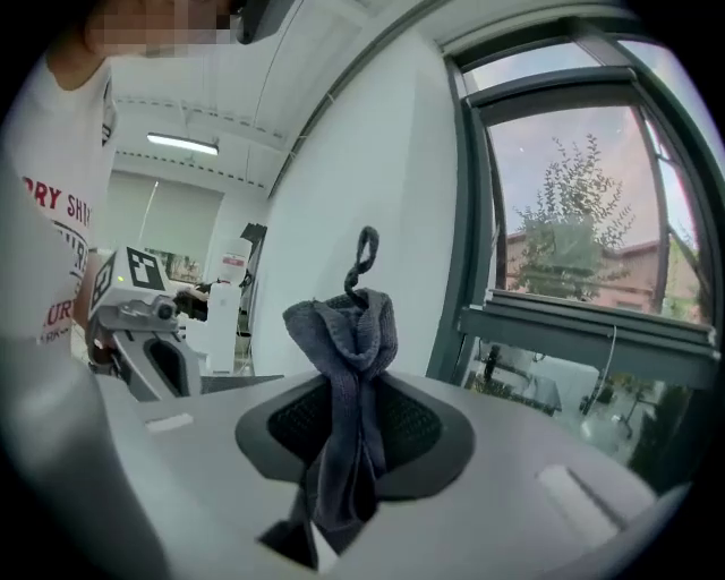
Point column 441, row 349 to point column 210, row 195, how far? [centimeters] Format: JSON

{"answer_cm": 472}

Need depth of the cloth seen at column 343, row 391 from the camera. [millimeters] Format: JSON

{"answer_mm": 85}

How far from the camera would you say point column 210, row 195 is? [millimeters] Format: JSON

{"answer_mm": 2761}

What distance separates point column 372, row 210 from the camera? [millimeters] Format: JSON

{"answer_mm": 361}

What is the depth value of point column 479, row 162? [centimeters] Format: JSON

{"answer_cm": 40}

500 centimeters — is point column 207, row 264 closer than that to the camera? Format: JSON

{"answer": true}

